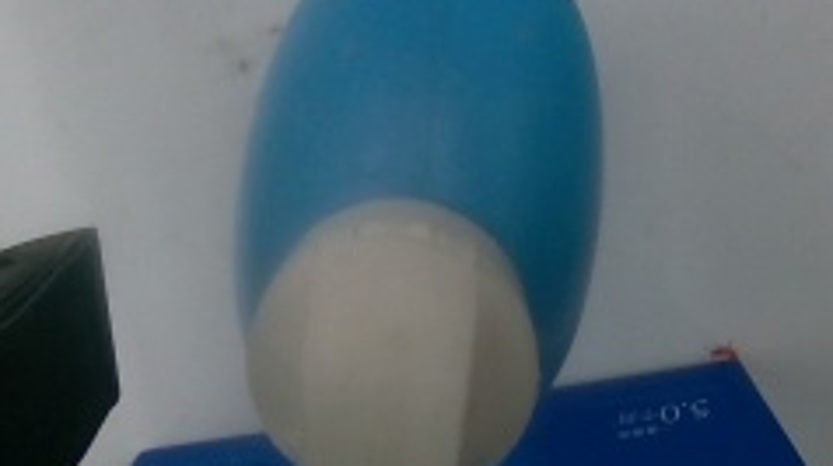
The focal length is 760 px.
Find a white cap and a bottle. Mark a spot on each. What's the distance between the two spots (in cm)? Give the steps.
White cap: pixel (393, 373), depth ≈ 7.7 cm
Bottle: pixel (421, 173), depth ≈ 9.3 cm
Gap across the image ≈ 2.1 cm
Depth gap = 9.3 - 7.7 = 1.6 cm
Distance = sqrt(gap across the image^2 + depth gap^2) = sqrt(2.1^2 + 1.6^2) = 2.6 cm
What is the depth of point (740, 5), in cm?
24.3
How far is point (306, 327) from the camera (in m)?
0.081
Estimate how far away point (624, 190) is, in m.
0.266
